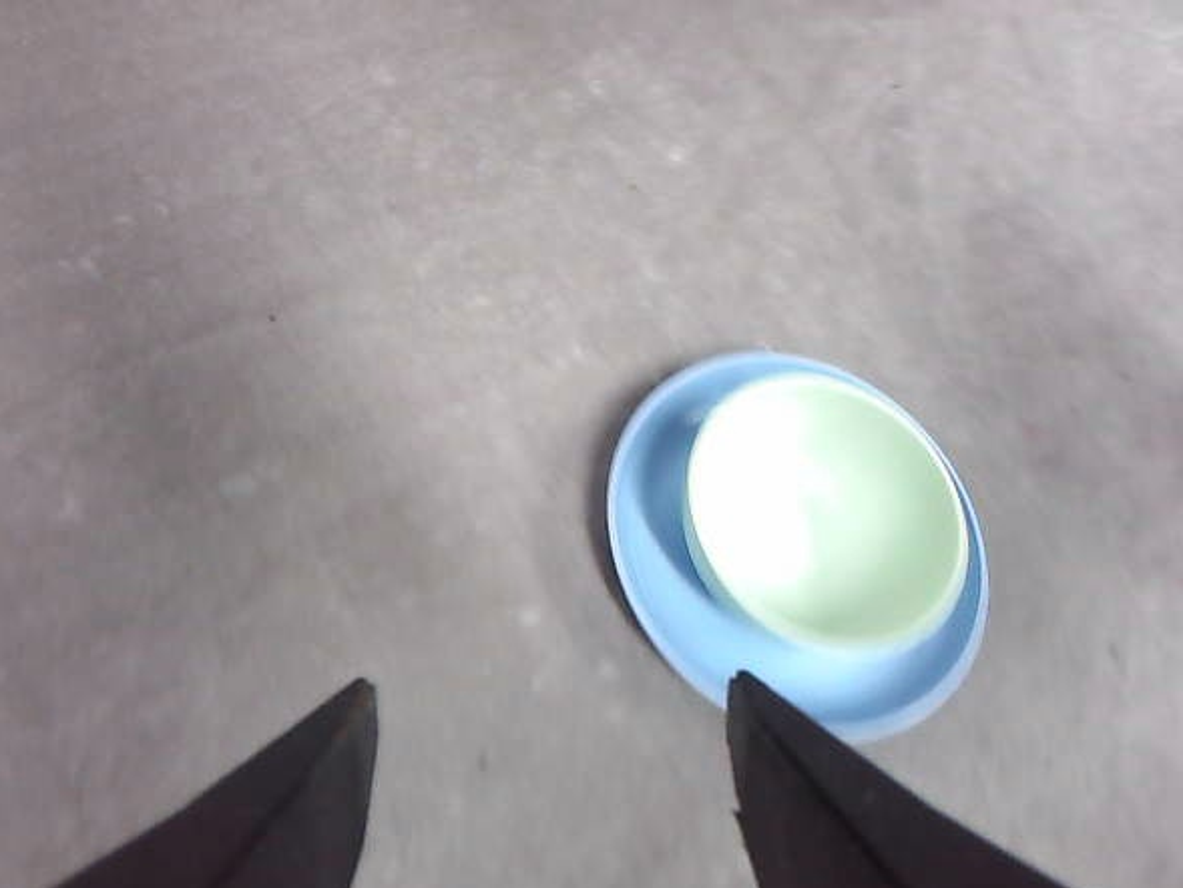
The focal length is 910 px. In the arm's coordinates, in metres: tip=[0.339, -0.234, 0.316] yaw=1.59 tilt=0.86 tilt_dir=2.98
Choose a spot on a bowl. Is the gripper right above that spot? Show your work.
Bowl: pixel (820, 513)
Going straight down, the gripper lands at: (424, 877)
Error right in the picture ~ 0.198 m
Error up in the picture ~ 0.178 m
Picture right, in the arm's axes = (cos(yaw), sin(yaw)) = (cos(1.59), sin(1.59)) = (-0.019, 1.000)
Picture up, in the arm's axes = (-sin(yaw), cos(yaw)) = (-1.000, -0.019)
Move = error right * picture right + error up * picture up = 0.198 * (-0.019, 1.000) + 0.178 * (-1.000, -0.019) = (-0.182, 0.195) m
New position = tip + move = (0.339, -0.234) + (-0.182, 0.195) = (0.157, -0.039) m
Length of the move = sqrt((-0.182)**2 + 0.195**2) = 0.267 m
Lined up (within 0.02 m)? 0.267 >= 0.02, so no
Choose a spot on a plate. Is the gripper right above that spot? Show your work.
Plate: pixel (653, 571)
Going straight down, the gripper lands at: (424, 877)
Error right in the picture ~ 0.104 m
Error up in the picture ~ 0.136 m
Picture right, in the arm's axes = (cos(yaw), sin(yaw)) = (cos(1.59), sin(1.59)) = (-0.019, 1.000)
Picture up, in the arm's axes = (-sin(yaw), cos(yaw)) = (-1.000, -0.019)
Move = error right * picture right + error up * picture up = 0.104 * (-0.019, 1.000) + 0.136 * (-1.000, -0.019) = (-0.138, 0.101) m
New position = tip + move = (0.339, -0.234) + (-0.138, 0.101) = (0.201, -0.133) m
Length of the move = sqrt((-0.138)**2 + 0.101**2) = 0.171 m
Lined up (within 0.02 m)? 0.171 >= 0.02, so no
